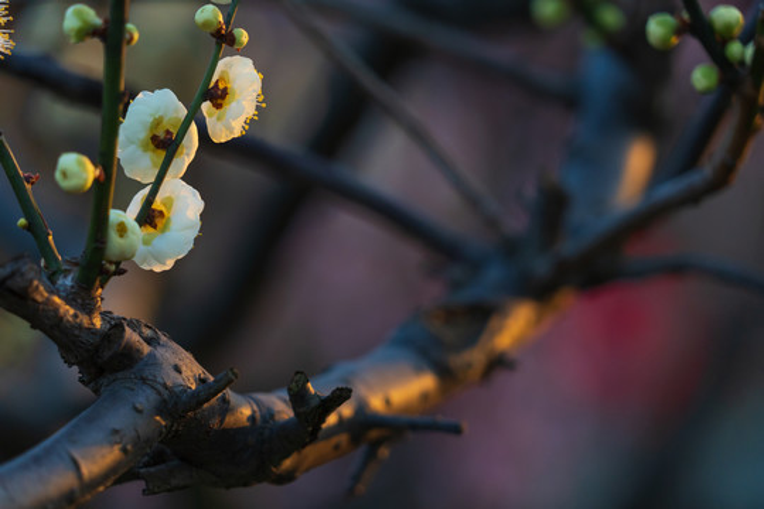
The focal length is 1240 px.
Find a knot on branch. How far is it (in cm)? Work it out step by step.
Pixel: (313, 403)
Edge pixels: (292, 378), (326, 419)
Size in the image = sqrt((326 - 292)**2 + (419 - 378)**2) = 53 px
True size ~ 1.4 cm
Distance from the camera = focal length * true size / size in the image = 1240 * 1.4 / 53 = 32.8 cm
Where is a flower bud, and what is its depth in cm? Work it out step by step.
Pixel: (122, 236)
Edge pixels: (120, 260), (123, 212)
Size in the image = sqrt((123 - 120)**2 + (260 - 212)**2) = 48 px
True size ~ 1.1 cm
Distance from the camera = focal length * true size / size in the image = 1240 * 1.1 / 48 = 28.4 cm
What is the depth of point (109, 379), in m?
0.306
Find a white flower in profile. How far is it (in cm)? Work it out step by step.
Pixel: (154, 136)
Edge pixels: (147, 183), (161, 89)
Size in the image = sqrt((161 - 147)**2 + (183 - 89)**2) = 95 px
True size ~ 2.3 cm
Distance from the camera = focal length * true size / size in the image = 1240 * 2.3 / 95 = 30.0 cm
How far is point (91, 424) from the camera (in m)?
0.291
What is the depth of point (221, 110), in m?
0.310
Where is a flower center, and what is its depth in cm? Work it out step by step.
Pixel: (161, 139)
Edge pixels: (152, 164), (170, 118)
Size in the image = sqrt((170 - 152)**2 + (164 - 118)**2) = 49 px
True size ~ 1.2 cm
Distance from the camera = focal length * true size / size in the image = 1240 * 1.2 / 49 = 30.4 cm
